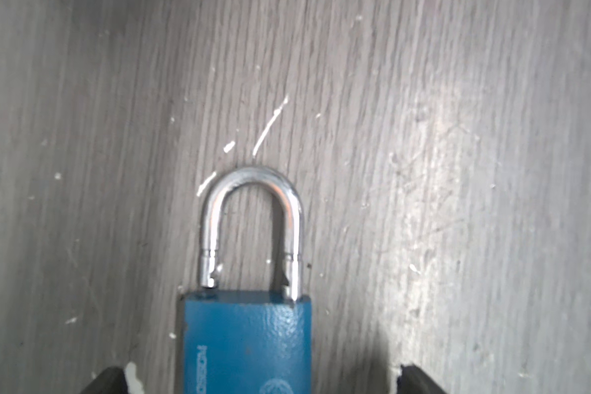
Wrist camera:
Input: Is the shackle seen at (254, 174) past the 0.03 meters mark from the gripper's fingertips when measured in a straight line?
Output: Yes
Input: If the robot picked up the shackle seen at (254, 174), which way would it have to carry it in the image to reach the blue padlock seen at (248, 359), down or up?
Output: Down
